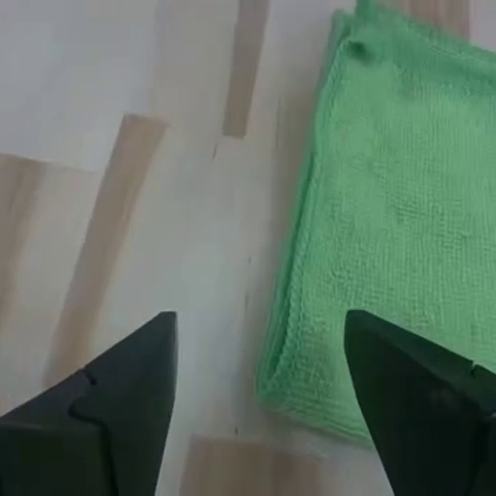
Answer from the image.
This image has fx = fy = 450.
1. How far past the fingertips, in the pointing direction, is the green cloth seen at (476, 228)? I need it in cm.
5.5 cm.
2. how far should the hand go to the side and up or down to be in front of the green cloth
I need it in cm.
Right by 8.0 cm, then up by 0.8 cm.
